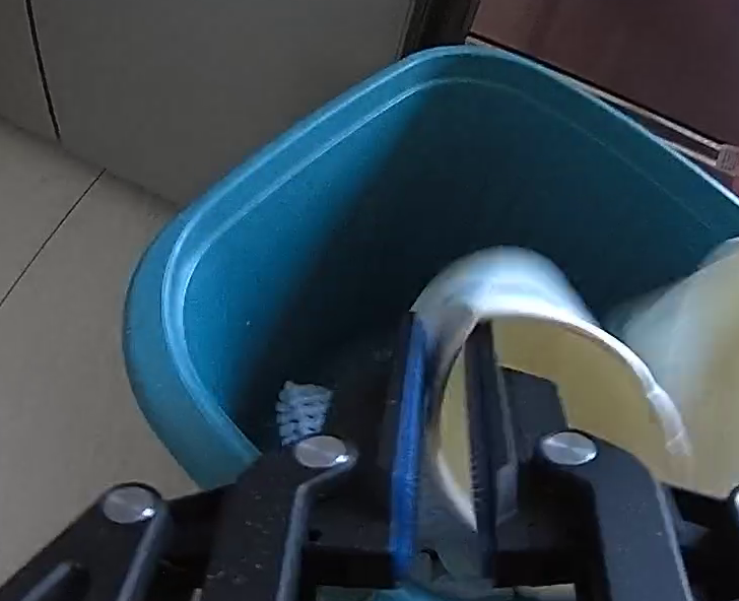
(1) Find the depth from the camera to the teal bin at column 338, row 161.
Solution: Around 22.2 cm
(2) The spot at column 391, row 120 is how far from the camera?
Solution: Around 23.2 cm
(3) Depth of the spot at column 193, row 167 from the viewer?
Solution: Around 81.8 cm
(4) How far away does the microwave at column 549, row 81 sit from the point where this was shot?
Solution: I don't see the microwave anywhere in the frame.
